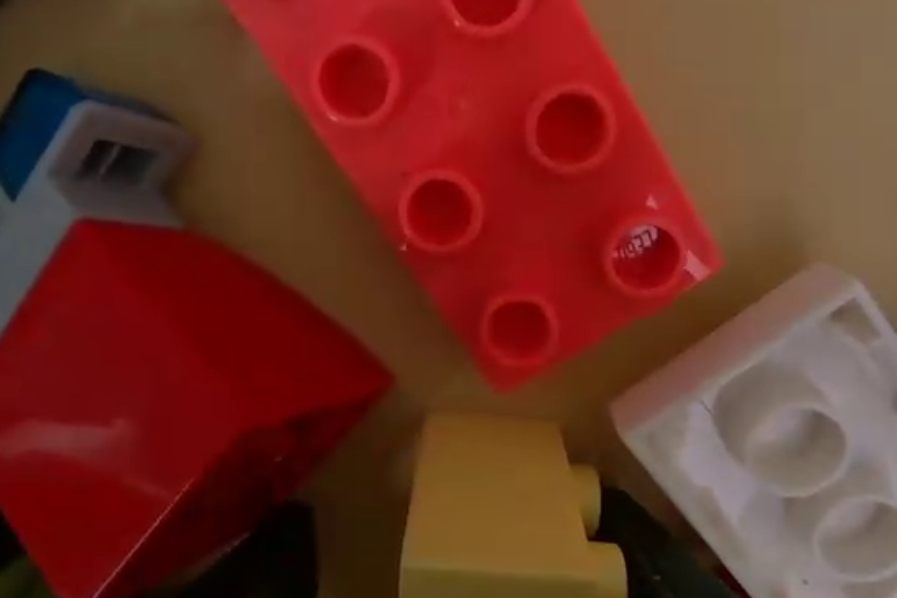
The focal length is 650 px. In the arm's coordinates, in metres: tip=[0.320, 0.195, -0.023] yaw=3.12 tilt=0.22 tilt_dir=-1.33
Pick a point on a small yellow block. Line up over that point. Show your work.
Small yellow block: pixel (496, 559)
Spot straight below the gripper: (455, 532)
Offset right in the picture ~ 0.006 m
Offset up in the picture ~ 0.015 m, after correcting for the viewing angle (in raw pixels, the point is below the landing spot)
Picture right, in the arm's axes = (cos(yaw), sin(yaw)) = (cos(3.12), sin(3.12)) = (-1.000, 0.022)
Picture up, in the arm's axes = (-sin(yaw), cos(yaw)) = (-0.022, -1.000)
Move = offset right * picture right + offset up * picture up = 0.006 * (-1.000, 0.022) + 0.015 * (-0.022, -1.000) = (-0.006, -0.015) m
Goal = tip + move = (0.320, 0.195) + (-0.006, -0.015) = (0.314, 0.180) m
Length of the move = sqrt((-0.006)**2 + (-0.015)**2) = 0.016 m
Already lined up (within 0.02 m)? 0.016 < 0.02, so yes
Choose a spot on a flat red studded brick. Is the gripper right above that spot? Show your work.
Flat red studded brick: pixel (455, 129)
Spot straight below the gripper: (455, 532)
Offset right in the picture ~ 0.001 m
Offset up in the picture ~ 0.057 m
Picture right, in the arm's axes = (cos(yaw), sin(yaw)) = (cos(3.12), sin(3.12)) = (-1.000, 0.022)
Picture up, in the arm's axes = (-sin(yaw), cos(yaw)) = (-0.022, -1.000)
Move = offset right * picture right + offset up * picture up = 0.001 * (-1.000, 0.022) + 0.057 * (-0.022, -1.000) = (-0.002, -0.057) m
Goal = tip + move = (0.320, 0.195) + (-0.002, -0.057) = (0.318, 0.138) m
Length of the move = sqrt((-0.002)**2 + (-0.057)**2) = 0.057 m
Lined up (within 0.02 m)? 0.057 >= 0.02, so no
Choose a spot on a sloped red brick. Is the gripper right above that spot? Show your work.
Sloped red brick: pixel (160, 394)
Spot straight below the gripper: (455, 532)
Offset right in the picture ~ -0.027 m
Offset up in the picture ~ 0.032 m
Picture right, in the arm's axes = (cos(yaw), sin(yaw)) = (cos(3.12), sin(3.12)) = (-1.000, 0.022)
Picture up, in the arm's axes = (-sin(yaw), cos(yaw)) = (-0.022, -1.000)
Move = offset right * picture right + offset up * picture up = -0.027 * (-1.000, 0.022) + 0.032 * (-0.022, -1.000) = (0.026, -0.033) m
Goal = tip + move = (0.320, 0.195) + (0.026, -0.033) = (0.346, 0.162) m
Length of the move = sqrt(0.026**2 + (-0.033)**2) = 0.042 m
Lined up (within 0.02 m)? 0.042 >= 0.02, so no
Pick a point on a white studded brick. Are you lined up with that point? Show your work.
White studded brick: pixel (841, 493)
Spot straight below the gripper: (455, 532)
Offset right in the picture ~ 0.049 m
Offset up in the picture ~ 0.013 m
Picture right, in the arm's axes = (cos(yaw), sin(yaw)) = (cos(3.12), sin(3.12)) = (-1.000, 0.022)
Picture up, in the arm's axes = (-sin(yaw), cos(yaw)) = (-0.022, -1.000)
Move = offset right * picture right + offset up * picture up = 0.049 * (-1.000, 0.022) + 0.013 * (-0.022, -1.000) = (-0.049, -0.012) m
Goal = tip + move = (0.320, 0.195) + (-0.049, -0.012) = (0.271, 0.183) m
Length of the move = sqrt((-0.049)**2 + (-0.012)**2) = 0.050 m
Lined up (within 0.02 m)? 0.050 >= 0.02, so no
